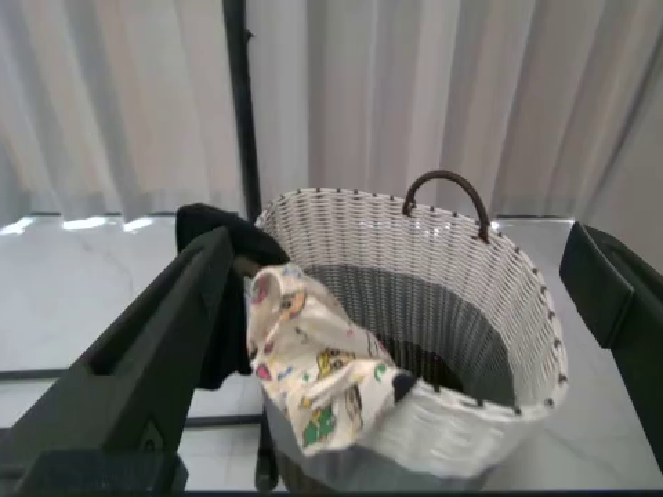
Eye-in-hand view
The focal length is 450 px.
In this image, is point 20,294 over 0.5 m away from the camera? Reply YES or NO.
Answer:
YES
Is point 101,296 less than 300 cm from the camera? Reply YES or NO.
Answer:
YES
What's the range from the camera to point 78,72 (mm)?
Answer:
Looks like 1159 mm.
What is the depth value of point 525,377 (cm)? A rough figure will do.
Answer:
Somewhere near 54 cm.
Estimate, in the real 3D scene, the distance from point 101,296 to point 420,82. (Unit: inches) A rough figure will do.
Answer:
Approximately 39 in.
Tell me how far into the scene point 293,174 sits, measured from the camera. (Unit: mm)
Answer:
About 1335 mm.
